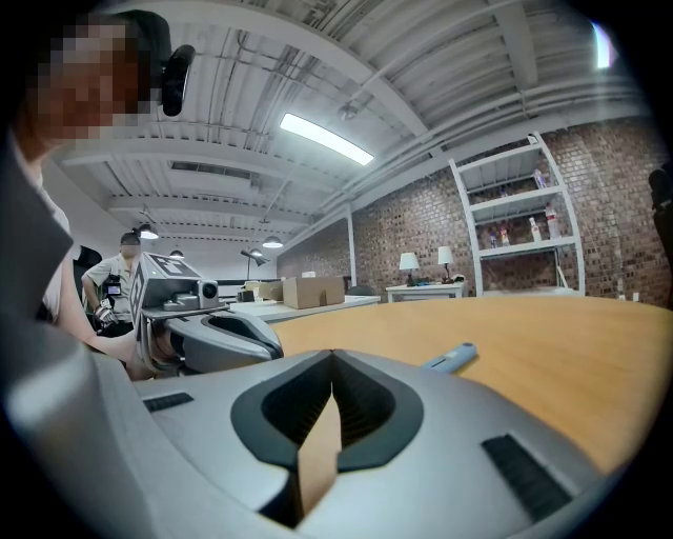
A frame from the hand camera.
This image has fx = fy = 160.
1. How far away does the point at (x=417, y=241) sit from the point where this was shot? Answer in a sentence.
The depth of the point at (x=417, y=241) is 2.22 m.
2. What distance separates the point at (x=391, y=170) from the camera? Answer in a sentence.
In this image, the depth of the point at (x=391, y=170) is roughly 2.22 m.
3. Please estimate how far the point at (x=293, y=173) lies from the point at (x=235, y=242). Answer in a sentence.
The point at (x=293, y=173) and the point at (x=235, y=242) sit about 3.72 m from each other.
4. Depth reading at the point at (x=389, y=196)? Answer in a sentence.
The point at (x=389, y=196) has a depth from the camera of 2.62 m.
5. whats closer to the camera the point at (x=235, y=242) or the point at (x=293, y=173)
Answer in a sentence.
Between the point at (x=235, y=242) and the point at (x=293, y=173), the one that comes first in depth is the point at (x=293, y=173).
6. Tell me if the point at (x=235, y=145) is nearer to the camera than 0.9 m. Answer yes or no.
No
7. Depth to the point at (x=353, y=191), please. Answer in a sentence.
The photo places the point at (x=353, y=191) at a depth of 2.86 m.
